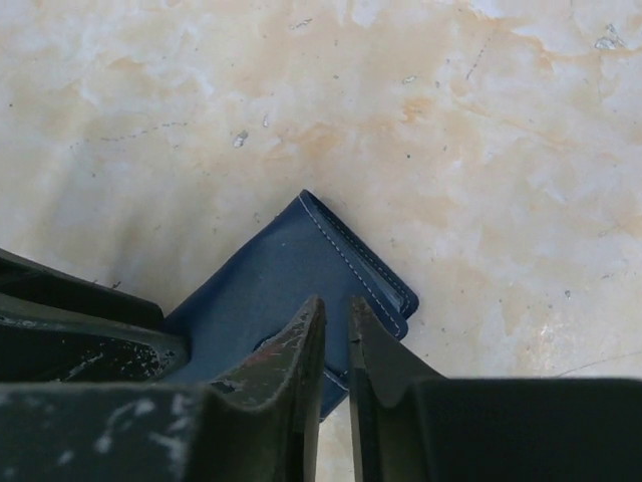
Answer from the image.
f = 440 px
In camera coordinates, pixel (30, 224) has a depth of 24.1 centimeters.
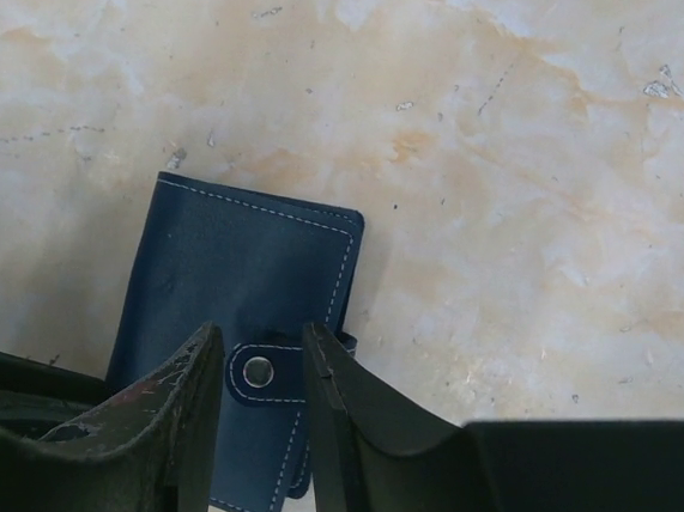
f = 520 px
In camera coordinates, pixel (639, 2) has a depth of 19.5 centimeters.
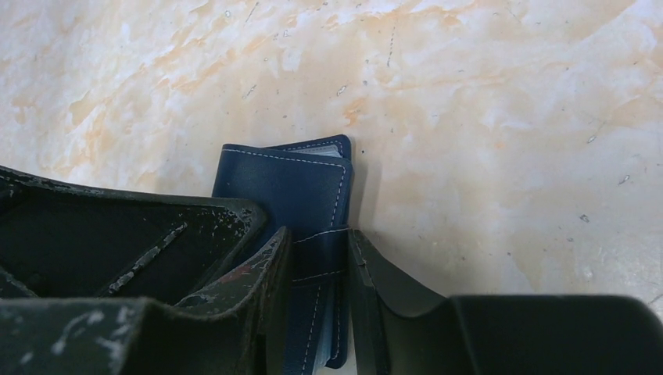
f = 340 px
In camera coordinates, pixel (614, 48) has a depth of 12.4 centimeters.
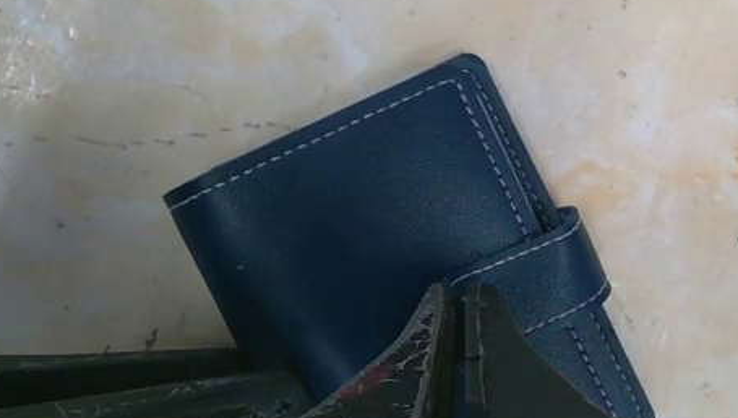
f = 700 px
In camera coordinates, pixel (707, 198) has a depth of 16.9 centimeters.
